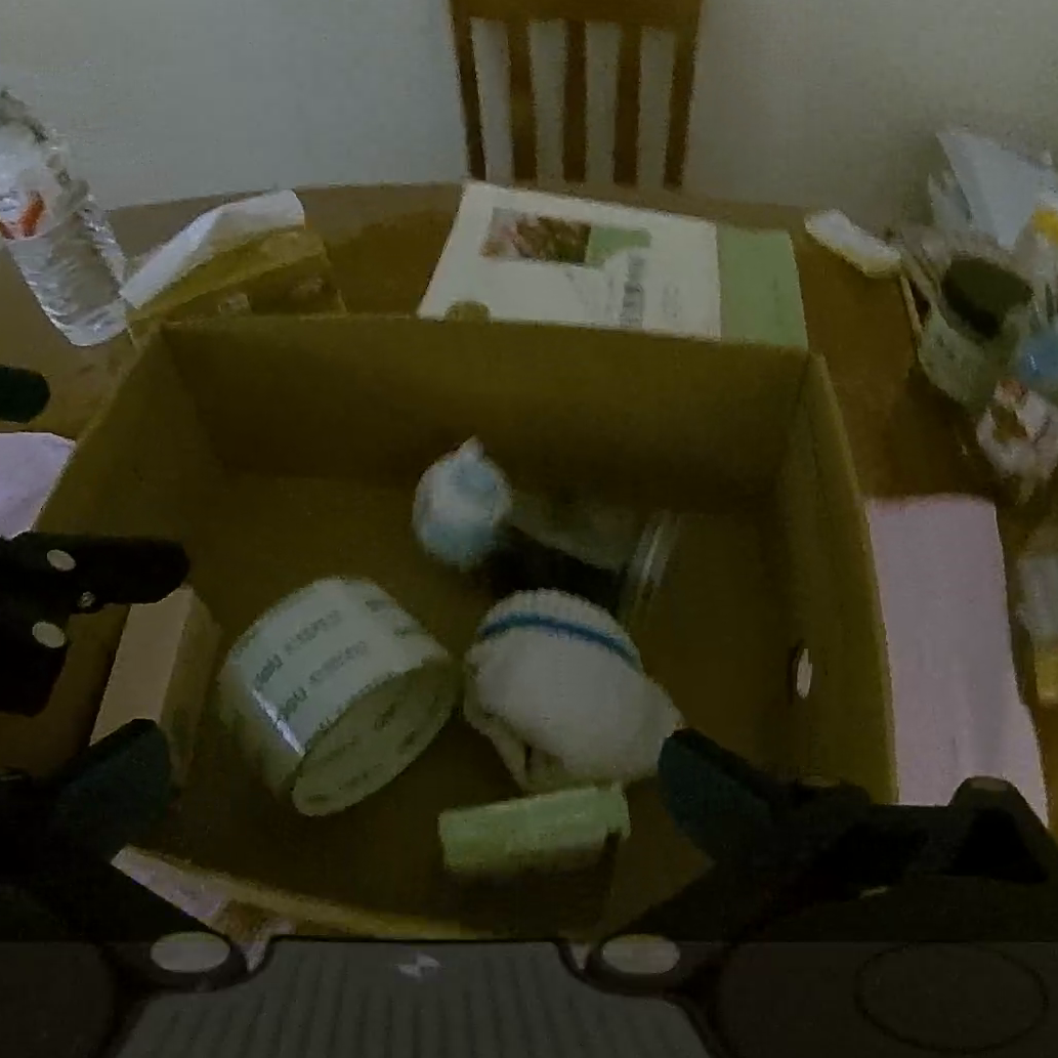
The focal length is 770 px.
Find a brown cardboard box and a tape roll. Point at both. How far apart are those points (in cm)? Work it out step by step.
Brown cardboard box: pixel (281, 447), depth ~ 37.1 cm
Tape roll: pixel (332, 691), depth ~ 23.4 cm
Difference in the image plane ~ 10.4 cm
Depth difference = 37.1 - 23.4 = 13.7 cm
Distance = sqrt(difference in the image plane**2 + depth difference**2) = sqrt(10.4**2 + 13.7**2) = 17.2 cm
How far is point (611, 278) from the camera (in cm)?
43.7
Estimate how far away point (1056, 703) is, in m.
0.265
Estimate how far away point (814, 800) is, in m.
0.084
